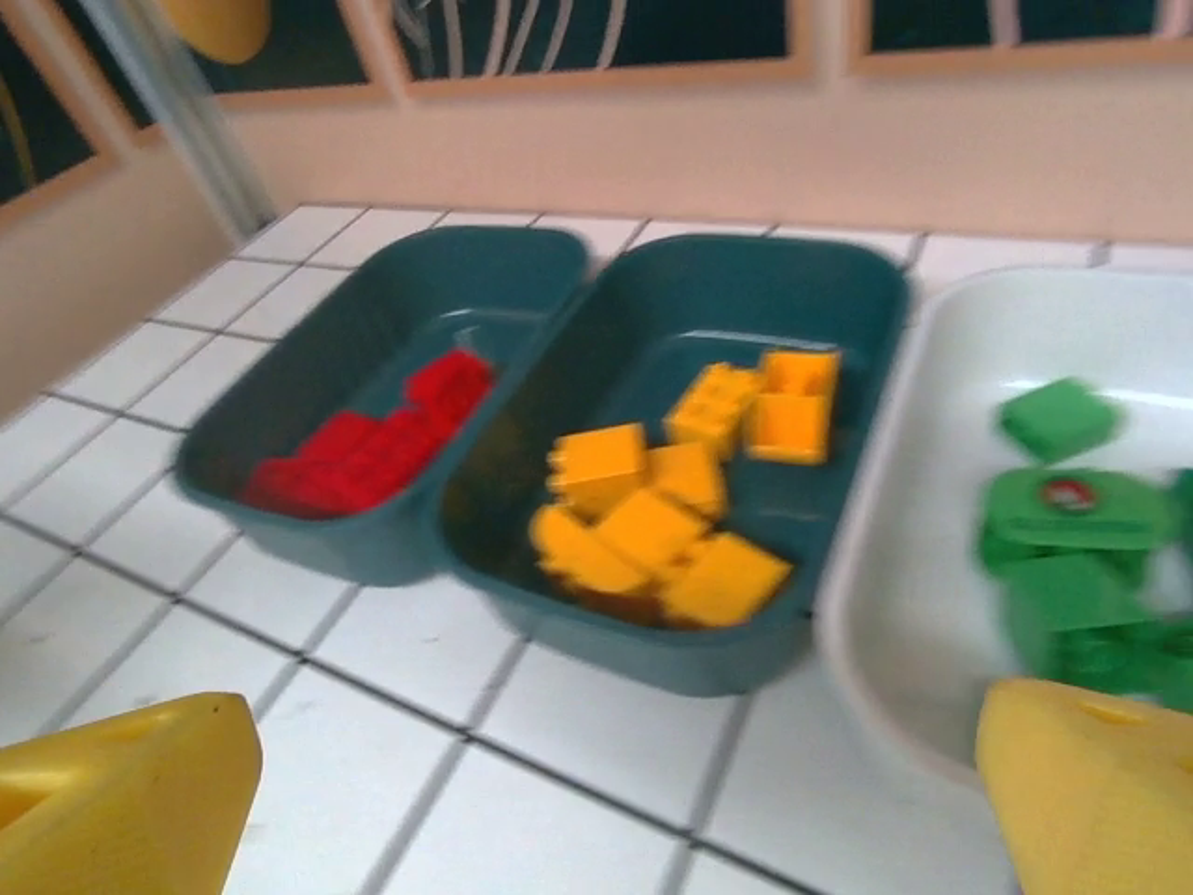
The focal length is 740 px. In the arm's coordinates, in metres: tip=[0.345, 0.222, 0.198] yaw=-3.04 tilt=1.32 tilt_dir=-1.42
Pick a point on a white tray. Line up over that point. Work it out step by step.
White tray: pixel (908, 634)
Spot straight below the gripper: below the picture
Error right in the picture: about 0.084 m
Error up in the picture: about 0.119 m
Picture right, in the arm's axes = (cos(yaw), sin(yaw)) = (cos(-3.04), sin(-3.04)) = (-0.995, -0.101)
Picture up, in the arm's axes = (-sin(yaw), cos(yaw)) = (0.101, -0.995)
Move = error right * picture right + error up * picture up = 0.084 * (-0.995, -0.101) + 0.119 * (0.101, -0.995) = (-0.072, -0.127) m
Goal = tip + move = (0.345, 0.222) + (-0.072, -0.127) = (0.273, 0.095) m
Length of the move = sqrt((-0.072)^2 + (-0.127)^2) = 0.146 m
Already lined up (within 0.02 m)? 0.146 >= 0.02, so no
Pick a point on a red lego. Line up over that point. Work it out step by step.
Red lego: pixel (453, 383)
Spot straight below the gripper: below the picture
Error right in the picture: about -0.111 m
Error up in the picture: about 0.289 m
Picture right, in the arm's axes = (cos(yaw), sin(yaw)) = (cos(-3.04), sin(-3.04)) = (-0.995, -0.101)
Picture up, in the arm's axes = (-sin(yaw), cos(yaw)) = (0.101, -0.995)
Move = error right * picture right + error up * picture up = -0.111 * (-0.995, -0.101) + 0.289 * (0.101, -0.995) = (0.140, -0.276) m
Goal = tip + move = (0.345, 0.222) + (0.140, -0.276) = (0.485, -0.054) m
Length of the move = sqrt(0.140^2 + (-0.276)^2) = 0.309 m
Already lined up (within 0.02 m)? 0.309 >= 0.02, so no
